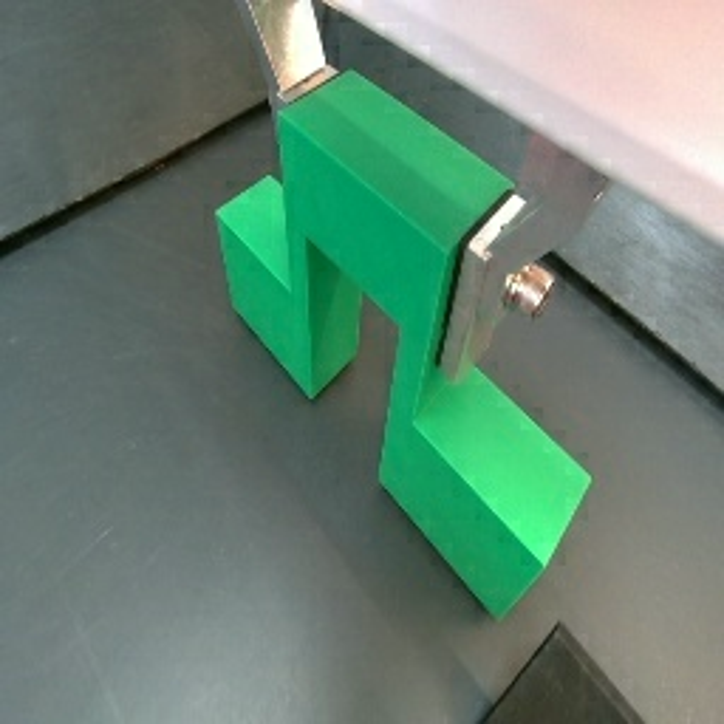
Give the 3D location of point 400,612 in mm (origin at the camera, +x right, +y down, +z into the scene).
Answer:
(18, 70, 166)

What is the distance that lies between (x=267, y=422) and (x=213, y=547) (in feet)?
0.151

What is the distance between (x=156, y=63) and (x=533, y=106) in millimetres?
268

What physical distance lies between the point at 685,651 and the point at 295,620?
5.82 inches

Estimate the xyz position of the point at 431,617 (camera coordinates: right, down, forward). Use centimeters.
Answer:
(2.9, 7.1, 16.6)

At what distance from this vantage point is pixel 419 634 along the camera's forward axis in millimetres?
163

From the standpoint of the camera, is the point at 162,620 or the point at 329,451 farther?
the point at 329,451

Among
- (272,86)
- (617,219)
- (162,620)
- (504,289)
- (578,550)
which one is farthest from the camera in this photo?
(617,219)

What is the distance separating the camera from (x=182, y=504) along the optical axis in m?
0.179

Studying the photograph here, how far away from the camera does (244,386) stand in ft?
0.679

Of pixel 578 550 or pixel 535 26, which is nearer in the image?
pixel 535 26

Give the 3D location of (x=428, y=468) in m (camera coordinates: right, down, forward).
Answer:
(0.026, 0.027, 0.155)

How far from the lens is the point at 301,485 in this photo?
18.6 centimetres

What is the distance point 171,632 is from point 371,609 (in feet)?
0.239

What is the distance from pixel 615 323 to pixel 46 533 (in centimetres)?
28.0

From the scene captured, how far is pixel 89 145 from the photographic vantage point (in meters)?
0.249

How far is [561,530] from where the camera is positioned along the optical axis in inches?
5.38

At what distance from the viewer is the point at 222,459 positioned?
7.44 inches

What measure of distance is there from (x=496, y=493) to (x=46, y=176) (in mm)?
257

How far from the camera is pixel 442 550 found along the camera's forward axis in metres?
0.169

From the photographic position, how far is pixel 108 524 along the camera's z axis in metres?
0.173

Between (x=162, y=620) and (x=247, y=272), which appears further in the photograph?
(x=247, y=272)

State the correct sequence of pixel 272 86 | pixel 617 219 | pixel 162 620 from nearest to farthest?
pixel 272 86
pixel 162 620
pixel 617 219
